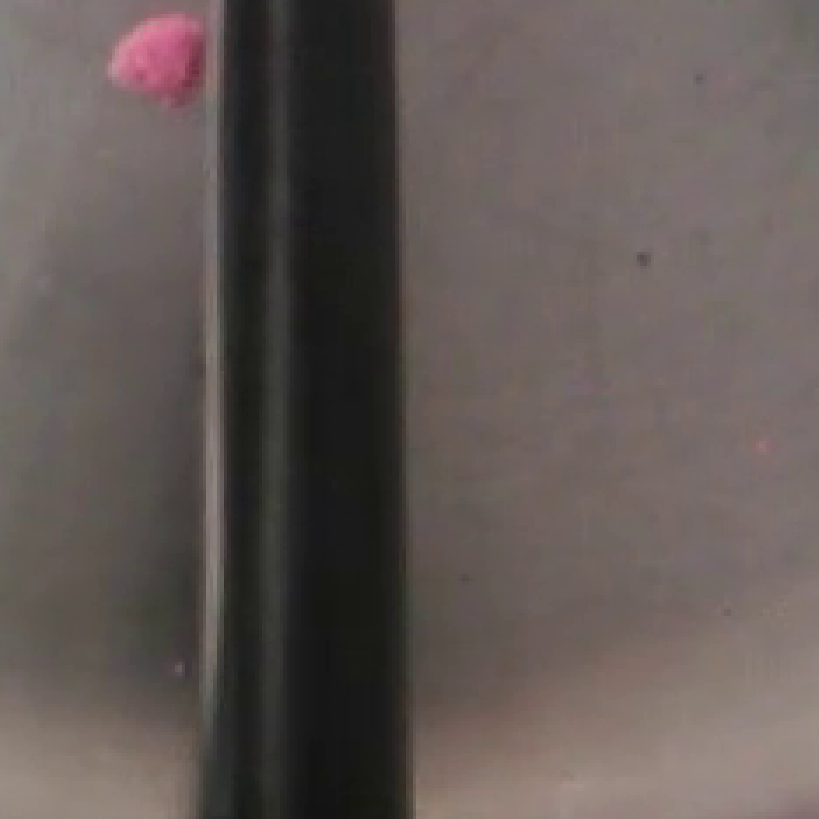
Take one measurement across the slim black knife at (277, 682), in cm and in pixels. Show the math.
True size ~ 1.5 cm
Edges: (206, 683), (409, 681)
Size in pixels = sqrt((409 - 206)**2 + (683 - 681)**2) = 203 px
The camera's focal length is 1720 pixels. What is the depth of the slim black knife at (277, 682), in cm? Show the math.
Distance from the camera = focal length * true size / size in pixels = 1720 * 1.5 / 203 = 12.7 cm
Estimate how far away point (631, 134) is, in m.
0.159
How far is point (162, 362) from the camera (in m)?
0.157
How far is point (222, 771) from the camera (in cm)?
12.5
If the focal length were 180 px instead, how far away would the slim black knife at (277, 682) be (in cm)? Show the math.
Distance from the camera = focal length * true size / size in pixels = 180 * 1.5 / 203 = 1.3 cm
